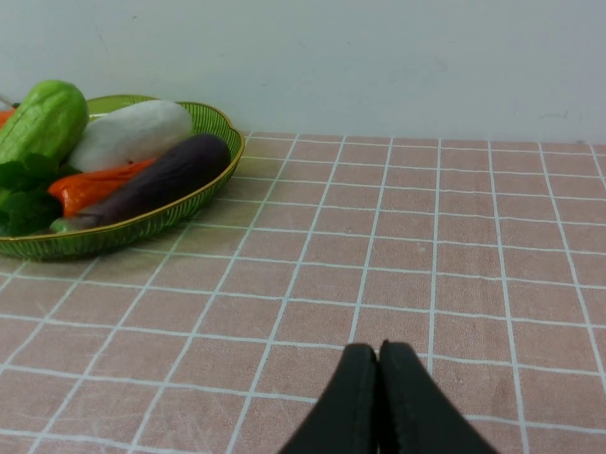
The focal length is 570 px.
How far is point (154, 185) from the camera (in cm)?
40.3
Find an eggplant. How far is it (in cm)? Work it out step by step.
Location: (197, 159)
Endpoints: (88, 228), (225, 143)
Apparent size = √((225 - 88)² + (228 - 143)²) = 161 px
True size ≈ 12.0 cm
Distance from the camera = focal length × true size / apparent size = 570 × 12.0 / 161 = 42.5 cm
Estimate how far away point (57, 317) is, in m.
0.367
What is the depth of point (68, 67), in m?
0.555
